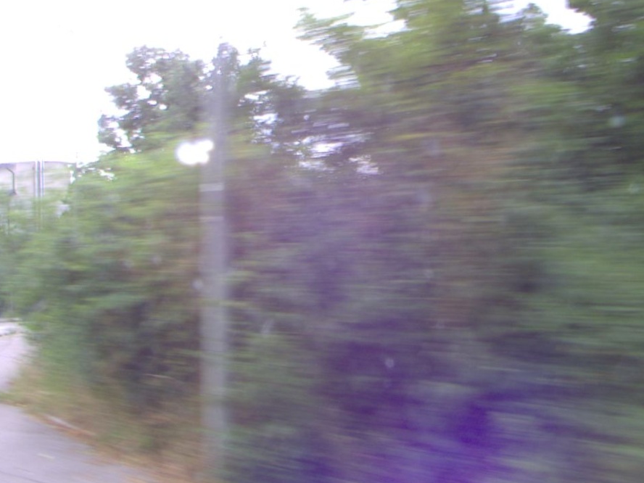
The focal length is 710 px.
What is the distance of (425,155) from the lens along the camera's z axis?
513 centimetres

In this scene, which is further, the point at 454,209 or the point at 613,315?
the point at 454,209

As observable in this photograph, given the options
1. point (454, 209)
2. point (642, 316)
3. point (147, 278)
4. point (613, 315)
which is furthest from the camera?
point (147, 278)

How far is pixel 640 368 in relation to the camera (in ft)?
12.7

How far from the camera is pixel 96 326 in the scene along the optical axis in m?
7.02

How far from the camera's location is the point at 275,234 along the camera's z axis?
5.20 meters

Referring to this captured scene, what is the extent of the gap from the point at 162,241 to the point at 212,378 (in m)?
1.27

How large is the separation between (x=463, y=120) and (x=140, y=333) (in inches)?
139

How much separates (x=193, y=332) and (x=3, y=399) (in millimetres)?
4137

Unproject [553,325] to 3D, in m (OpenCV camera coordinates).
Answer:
(1.19, 0.41, 3.57)

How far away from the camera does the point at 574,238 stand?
12.4 ft

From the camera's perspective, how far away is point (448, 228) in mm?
4408

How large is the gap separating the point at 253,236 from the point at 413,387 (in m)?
1.56

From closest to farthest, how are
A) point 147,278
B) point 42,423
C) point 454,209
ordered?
point 454,209, point 147,278, point 42,423

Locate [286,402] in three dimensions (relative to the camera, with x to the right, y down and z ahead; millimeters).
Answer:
(-233, 1030, 4710)

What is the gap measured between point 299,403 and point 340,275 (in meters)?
0.92

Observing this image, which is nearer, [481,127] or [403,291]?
[403,291]

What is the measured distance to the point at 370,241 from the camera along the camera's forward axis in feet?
15.1

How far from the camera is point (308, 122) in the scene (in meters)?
5.60

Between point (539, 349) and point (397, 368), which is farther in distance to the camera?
point (397, 368)

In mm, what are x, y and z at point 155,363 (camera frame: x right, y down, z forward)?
(-1614, 1145, 6981)

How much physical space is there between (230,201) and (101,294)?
221cm

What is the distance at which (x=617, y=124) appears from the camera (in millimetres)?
6122
